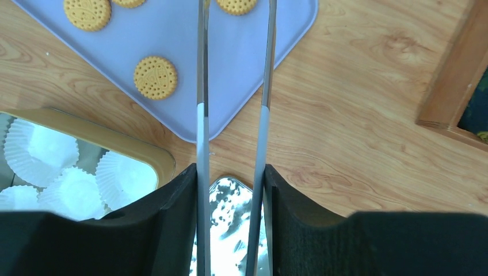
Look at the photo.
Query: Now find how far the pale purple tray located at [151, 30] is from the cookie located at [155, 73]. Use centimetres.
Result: 5.0
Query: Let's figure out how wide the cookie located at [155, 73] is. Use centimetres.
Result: 4.8
